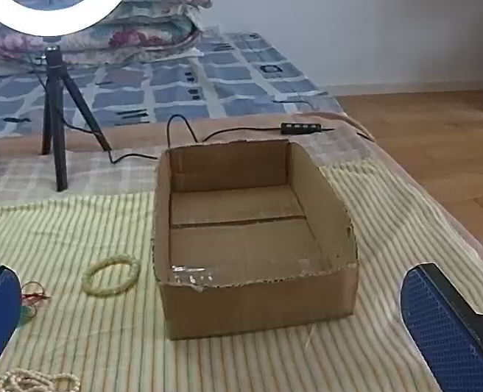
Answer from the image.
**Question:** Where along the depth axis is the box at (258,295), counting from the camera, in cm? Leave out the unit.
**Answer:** 34.0

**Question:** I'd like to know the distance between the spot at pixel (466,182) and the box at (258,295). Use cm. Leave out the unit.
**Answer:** 114.3

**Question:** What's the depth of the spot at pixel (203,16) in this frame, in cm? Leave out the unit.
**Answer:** 174.3

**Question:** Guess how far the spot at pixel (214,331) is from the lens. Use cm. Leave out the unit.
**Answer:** 36.1

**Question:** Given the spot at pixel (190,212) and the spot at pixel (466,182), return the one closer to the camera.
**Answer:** spot at pixel (190,212)

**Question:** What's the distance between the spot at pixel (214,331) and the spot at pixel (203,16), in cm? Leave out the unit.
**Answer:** 162.1

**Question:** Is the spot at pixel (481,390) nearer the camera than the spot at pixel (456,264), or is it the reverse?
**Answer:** spot at pixel (481,390)

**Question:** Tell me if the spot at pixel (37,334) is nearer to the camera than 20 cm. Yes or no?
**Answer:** No.

